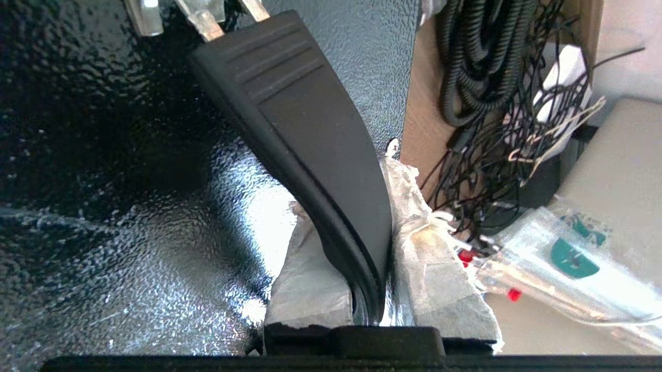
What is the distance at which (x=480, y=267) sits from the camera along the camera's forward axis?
2.314 feet

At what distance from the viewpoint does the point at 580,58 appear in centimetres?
66.0
